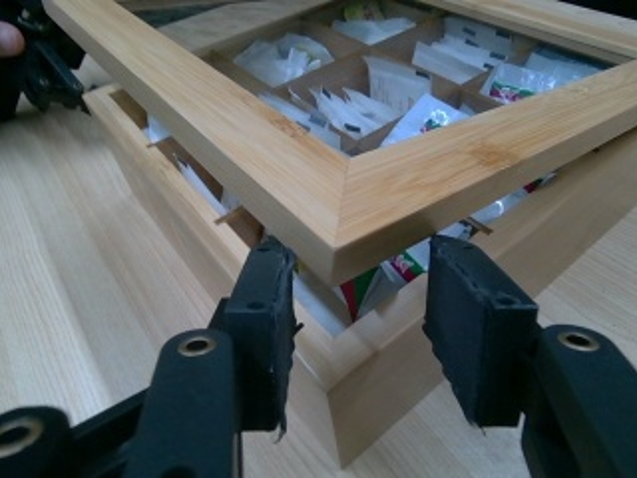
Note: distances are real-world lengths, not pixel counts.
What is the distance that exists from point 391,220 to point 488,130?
0.192 ft

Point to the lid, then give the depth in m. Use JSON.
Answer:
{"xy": [233, 130], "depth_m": 0.116}

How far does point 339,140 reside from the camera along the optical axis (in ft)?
0.639

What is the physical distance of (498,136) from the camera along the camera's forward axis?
0.122m

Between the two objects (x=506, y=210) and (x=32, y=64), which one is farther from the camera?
(x=32, y=64)

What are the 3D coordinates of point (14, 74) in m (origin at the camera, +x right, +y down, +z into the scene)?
(-0.238, -0.129, 0.341)

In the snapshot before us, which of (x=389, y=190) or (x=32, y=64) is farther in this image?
(x=32, y=64)

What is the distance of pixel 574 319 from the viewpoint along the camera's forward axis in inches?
8.08

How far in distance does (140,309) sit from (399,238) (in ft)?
0.603

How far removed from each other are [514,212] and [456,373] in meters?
0.092

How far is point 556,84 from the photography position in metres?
0.210

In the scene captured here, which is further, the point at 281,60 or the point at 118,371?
the point at 281,60

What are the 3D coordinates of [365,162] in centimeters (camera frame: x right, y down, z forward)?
(1.1, -1.8, 10.3)

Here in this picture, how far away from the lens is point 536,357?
2.68 inches

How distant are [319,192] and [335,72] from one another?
0.569 feet

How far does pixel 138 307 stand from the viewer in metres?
0.233

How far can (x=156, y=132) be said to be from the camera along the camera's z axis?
240 millimetres

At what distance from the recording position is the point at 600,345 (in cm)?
6.5
